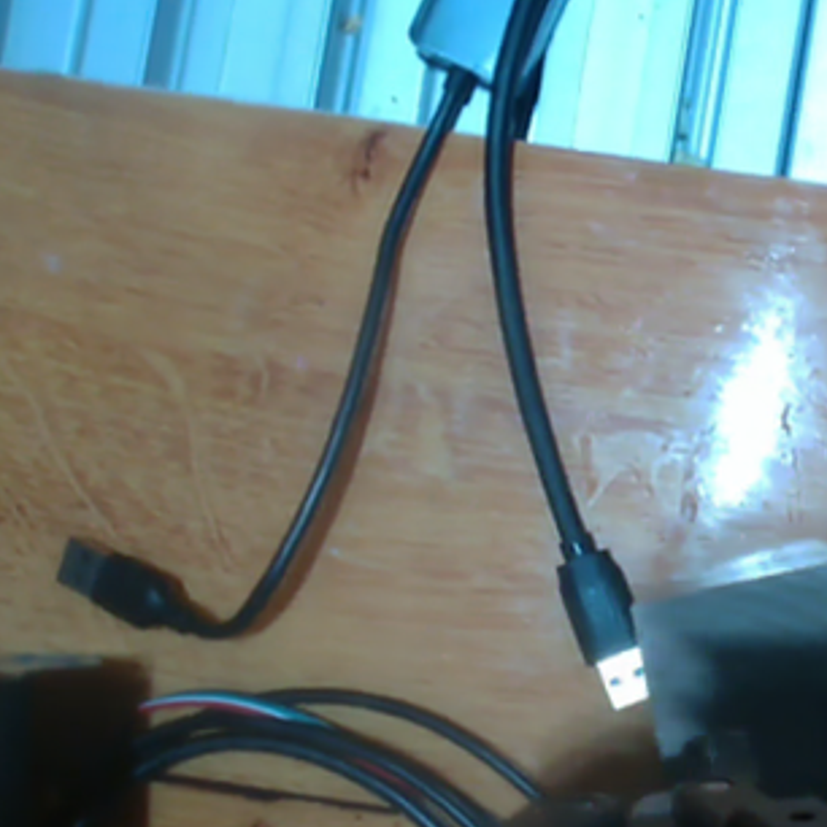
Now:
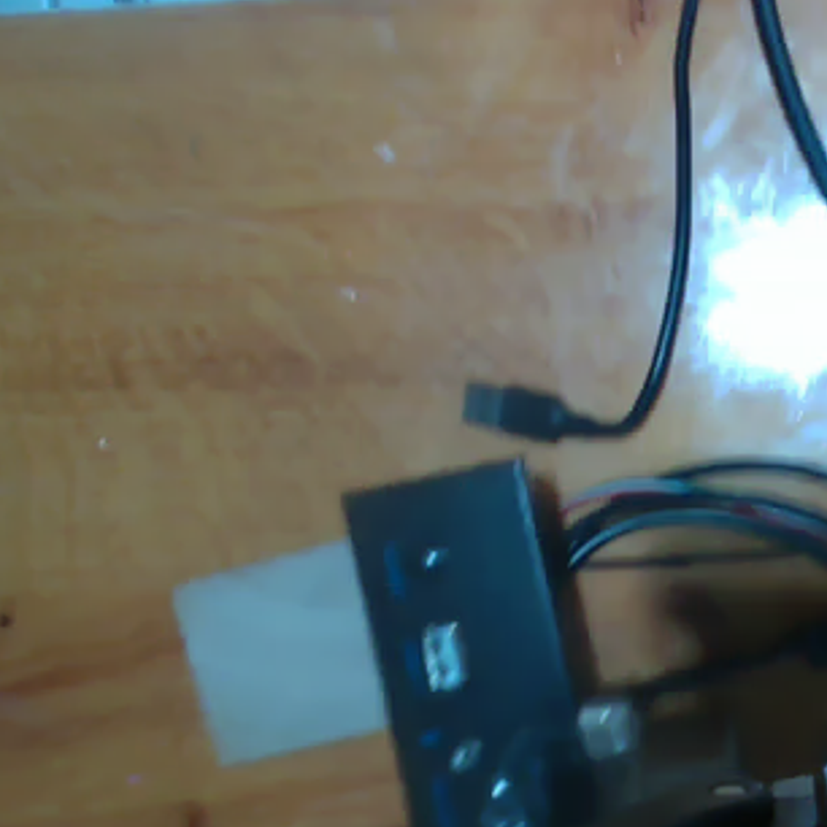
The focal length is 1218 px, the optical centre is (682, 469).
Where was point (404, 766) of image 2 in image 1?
out of view
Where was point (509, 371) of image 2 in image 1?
[127, 534]
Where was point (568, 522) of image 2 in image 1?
[150, 724]
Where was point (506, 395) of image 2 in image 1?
[107, 563]
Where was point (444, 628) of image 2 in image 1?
out of view
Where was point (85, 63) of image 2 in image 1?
out of view
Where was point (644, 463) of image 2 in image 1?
[257, 671]
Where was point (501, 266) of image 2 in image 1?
[148, 413]
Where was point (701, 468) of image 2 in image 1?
[318, 692]
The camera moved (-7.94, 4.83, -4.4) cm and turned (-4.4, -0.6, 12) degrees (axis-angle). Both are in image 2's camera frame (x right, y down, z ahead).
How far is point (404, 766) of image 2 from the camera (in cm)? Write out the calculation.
Match in image 1: out of view, so can't triangulate
Estimated depth ≈ 27.1 cm
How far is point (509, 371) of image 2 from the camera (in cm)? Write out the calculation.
Match in image 1: (127, 534)
Lens distortion: small
Corrected for the turn = (127, 534) rotated by (4.4, 0.6, -12) degrees = (160, 553)
Disparity in x = 160 - 509 = -349 px
Pixels from centre = 160 - 682 = -522 px
Depth = (focal length * move right - pixels from centre * move ahead) / disparity = (1218 * (-7.94) - (-522) * (-4.4)) / (-349) = (-9670.92 - 2296.8) / (-349) = -11967.72 / (-349) = 34.3 cm
